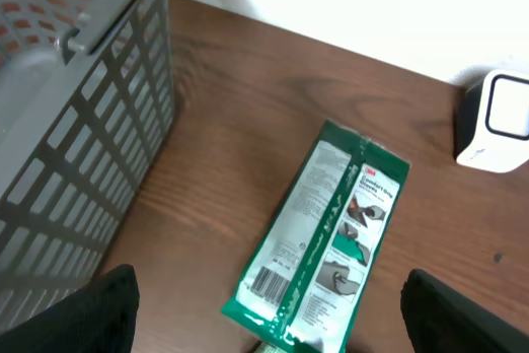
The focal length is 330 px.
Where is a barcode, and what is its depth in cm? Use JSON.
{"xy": [269, 286], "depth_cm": 36.3}
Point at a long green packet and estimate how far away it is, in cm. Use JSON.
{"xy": [294, 301], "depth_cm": 36.1}
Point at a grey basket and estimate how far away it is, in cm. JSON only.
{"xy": [51, 174], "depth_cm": 19.2}
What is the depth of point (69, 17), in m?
0.39
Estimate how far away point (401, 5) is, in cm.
45.2
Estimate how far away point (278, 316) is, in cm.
35.2
